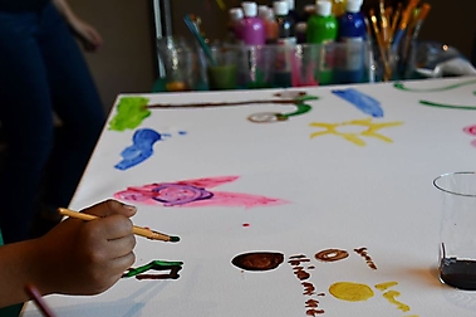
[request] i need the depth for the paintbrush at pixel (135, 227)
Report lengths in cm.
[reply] 115.4
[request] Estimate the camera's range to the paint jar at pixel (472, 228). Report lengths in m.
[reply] 1.195
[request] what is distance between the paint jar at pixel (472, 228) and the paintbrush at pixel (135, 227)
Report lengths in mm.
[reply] 388
